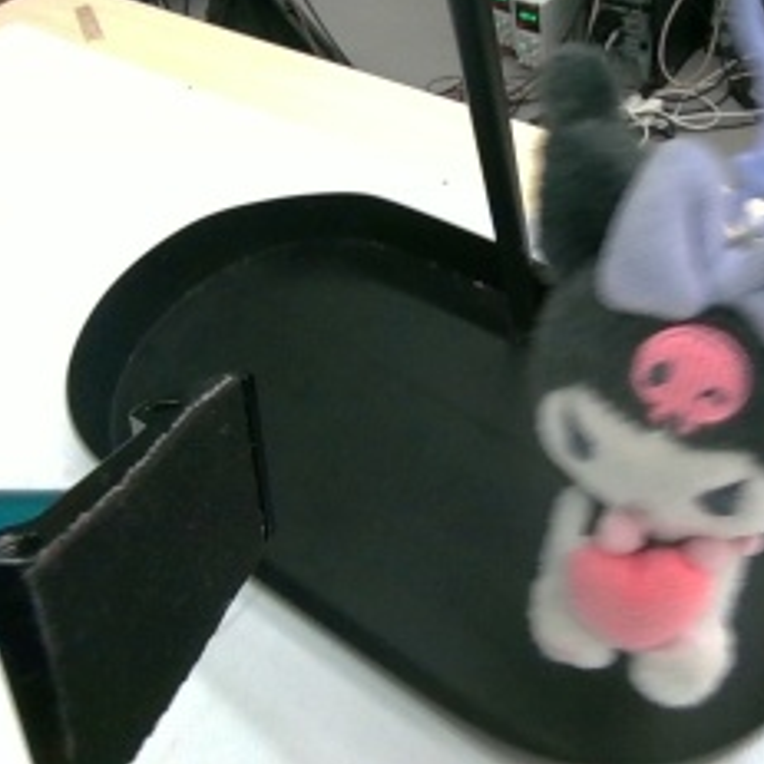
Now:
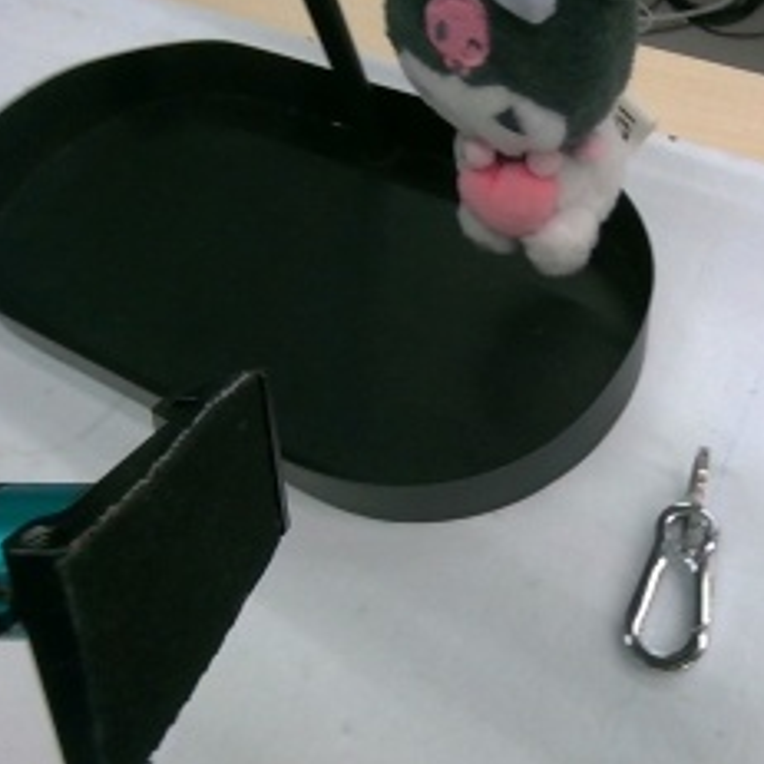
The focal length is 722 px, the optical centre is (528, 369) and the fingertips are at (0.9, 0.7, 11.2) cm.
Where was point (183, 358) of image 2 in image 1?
[317, 553]
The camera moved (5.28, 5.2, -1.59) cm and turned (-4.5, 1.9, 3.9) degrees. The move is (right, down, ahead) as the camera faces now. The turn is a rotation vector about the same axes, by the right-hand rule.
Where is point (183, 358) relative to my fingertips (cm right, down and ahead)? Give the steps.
Match in image 1: (317, 553)
Lens distortion: small
With the camera's turn undone = (317, 553) rotated by (4.5, -1.9, -3.9) degrees = (306, 510)
Shift in y = 510 - 358 = 152 px
Pixels from centre = 510 - 369 = 141 px
Depth = (focal length · move down - pixels from centre · move ahead) / shift = (722 · 5.2 - 141 · (-1.59)) / 152 = (3754.4 - (-224.19)) / 152 = 3978.59 / 152 = 26.2 cm
Right of the camera = (x - centre x) · depth / focal length = (183 - 528) · 26.2 / 722 = -12.5 cm
Down from the camera = (y - centre y) · depth / focal length = (358 - 369) · 26.2 / 722 = -0.4 cm
Offset = (right, down, depth) - fingertips = (-12.5, -0.4, 26.2) - (0.9, 0.7, 11.2) = (-13.4, -1.1, 15.0) cm
Would the fingertips close on that exact spot? no
